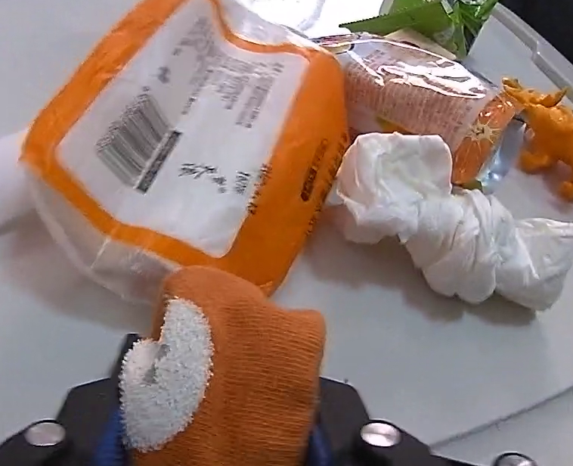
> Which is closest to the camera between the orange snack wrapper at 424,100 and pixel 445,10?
The orange snack wrapper at 424,100.
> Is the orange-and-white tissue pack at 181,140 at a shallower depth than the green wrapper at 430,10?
Yep.
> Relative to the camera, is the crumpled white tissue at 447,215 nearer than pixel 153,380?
Nope.
